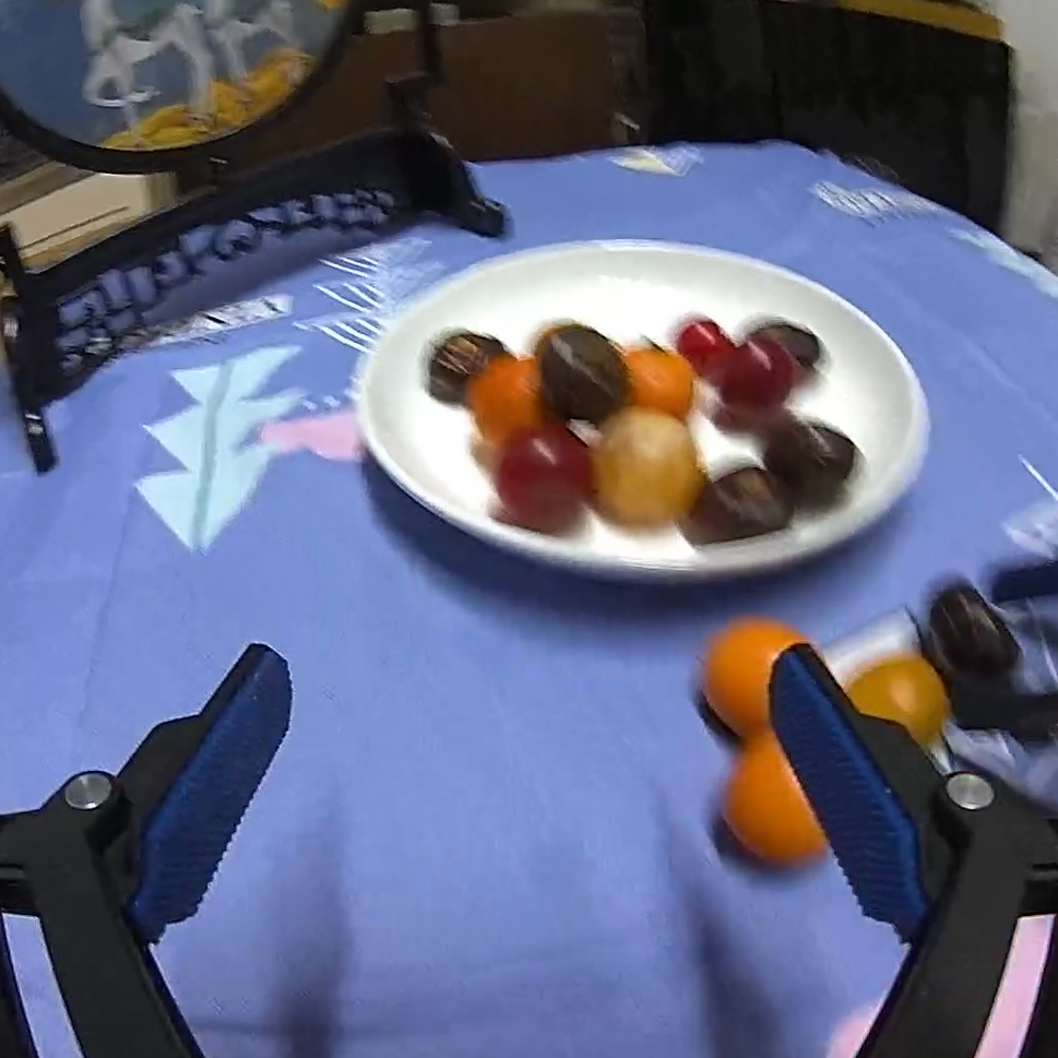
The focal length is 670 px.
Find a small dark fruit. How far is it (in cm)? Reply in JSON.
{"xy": [455, 360], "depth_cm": 30.9}
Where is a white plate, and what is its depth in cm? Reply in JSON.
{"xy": [619, 287], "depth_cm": 38.5}
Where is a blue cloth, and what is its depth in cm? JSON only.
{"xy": [473, 938], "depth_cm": 14.8}
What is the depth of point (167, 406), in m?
0.353
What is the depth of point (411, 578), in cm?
24.9
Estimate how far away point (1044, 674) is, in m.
0.185
